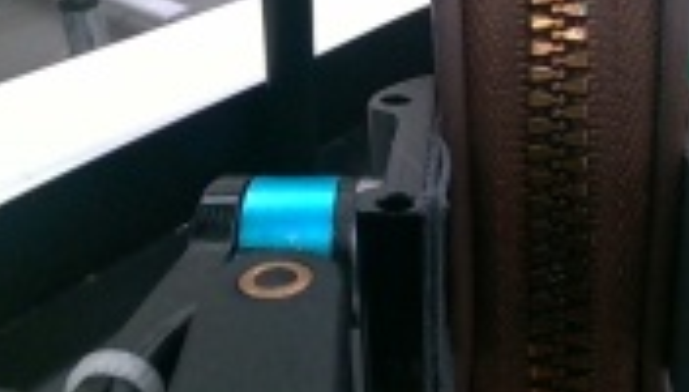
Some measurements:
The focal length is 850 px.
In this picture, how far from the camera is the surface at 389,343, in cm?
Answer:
8.5 cm.
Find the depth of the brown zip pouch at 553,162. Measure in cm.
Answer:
8.6 cm.
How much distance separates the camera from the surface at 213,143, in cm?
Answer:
21.7 cm.
